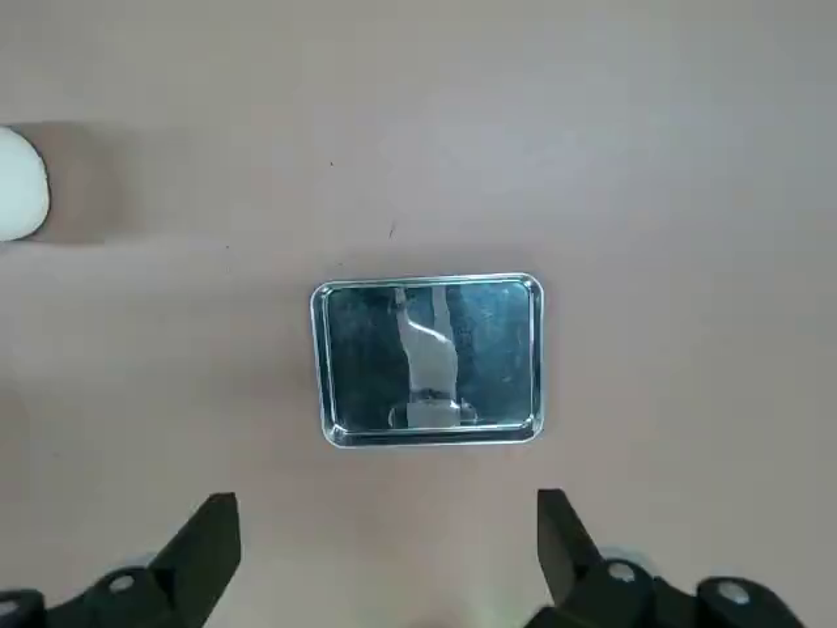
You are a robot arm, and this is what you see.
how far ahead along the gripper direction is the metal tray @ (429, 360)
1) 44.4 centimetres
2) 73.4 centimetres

1

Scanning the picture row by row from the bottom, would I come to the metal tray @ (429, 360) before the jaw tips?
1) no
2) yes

1

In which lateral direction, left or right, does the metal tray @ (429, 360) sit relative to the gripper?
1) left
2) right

2

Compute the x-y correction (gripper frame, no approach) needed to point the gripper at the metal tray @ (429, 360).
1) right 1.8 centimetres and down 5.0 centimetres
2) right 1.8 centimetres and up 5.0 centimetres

1

